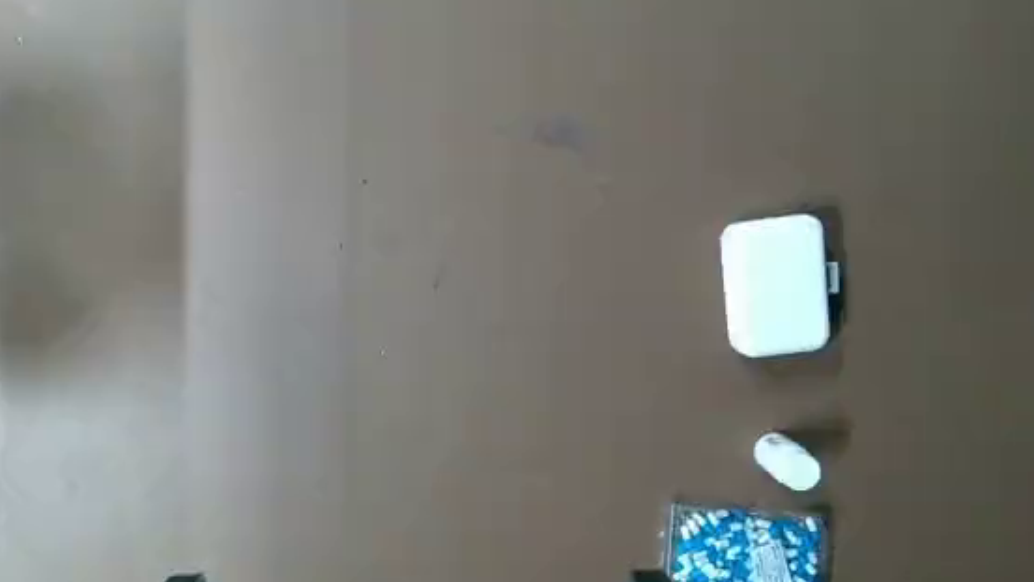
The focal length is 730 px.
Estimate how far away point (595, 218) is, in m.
0.590
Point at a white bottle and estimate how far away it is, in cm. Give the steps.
Pixel: (791, 466)
Opposite edges: (760, 440), (815, 484)
Apparent size = sqrt((815 - 760)^2 + (484 - 440)^2) = 70 px
Physical size: about 5.6 cm
Distance from the camera = focal length * physical size / apparent size = 730 * 5.6 / 70 = 58.4 cm
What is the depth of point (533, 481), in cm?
61.8
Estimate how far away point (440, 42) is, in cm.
57.4
